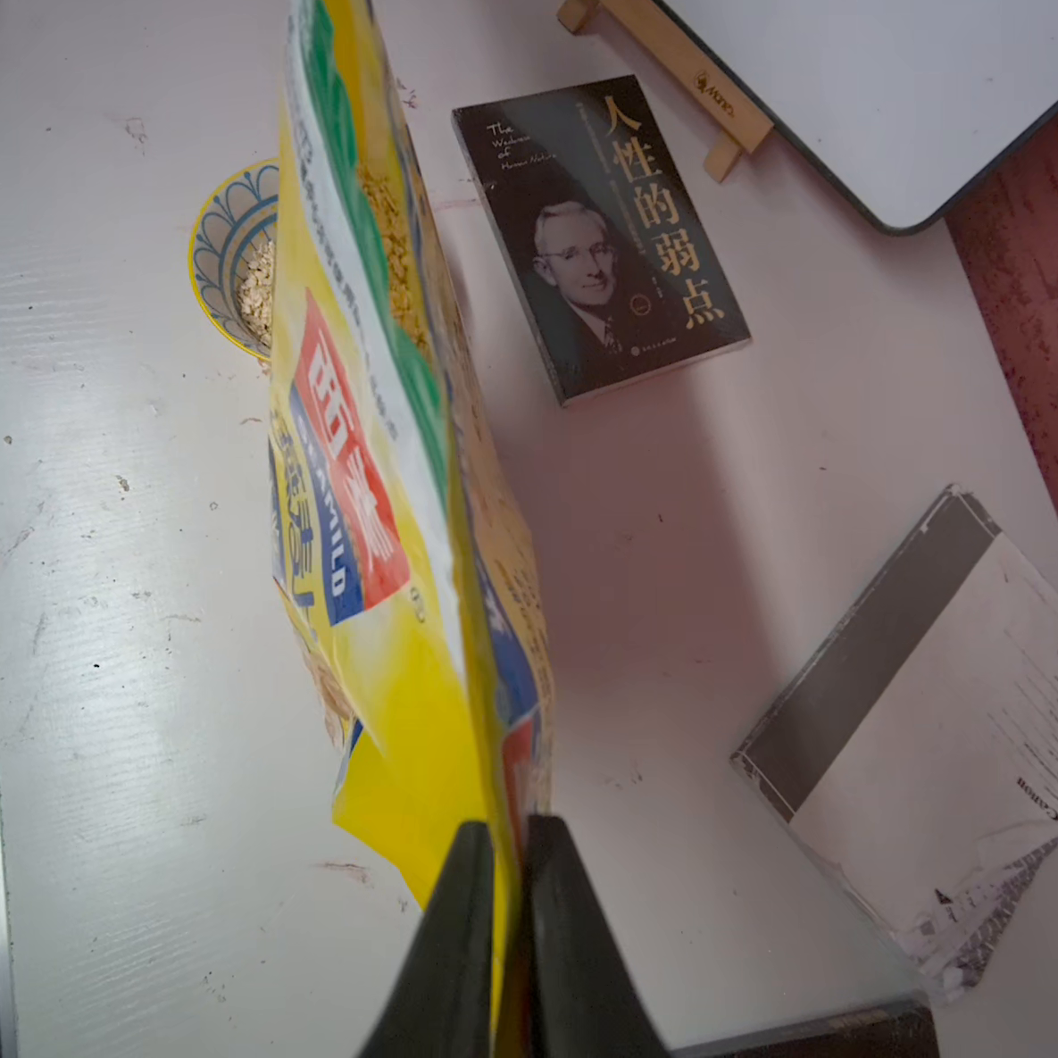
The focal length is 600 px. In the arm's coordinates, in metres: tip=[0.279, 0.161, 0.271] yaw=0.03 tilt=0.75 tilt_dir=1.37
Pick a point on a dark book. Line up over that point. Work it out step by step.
Dark book: at (606, 248)
Where the gripper would land: (508, 854)
Offset right in the picture ≈ 0.117 m
Offset up in the picture ≈ 0.295 m
Picture right, in the arm's axes = (cos(yaw), sin(yaw)) = (cos(0.03), sin(0.03)) = (1.000, 0.030)
Picture up, in the arm's axes = (-sin(yaw), cos(yaw)) = (-0.030, 1.000)
Move = offset right × picture right + offset up × picture up = 0.117 × (1.000, 0.030) + 0.295 × (-0.030, 1.000) = (0.108, 0.299) m
Goal = tip + move = (0.279, 0.161) + (0.108, 0.299) = (0.387, 0.460) m
Length of the move = √(0.108² + 0.299²) = 0.318 m
Lined up before moving (within 0.02 m)? 0.318 ≥ 0.02, so no
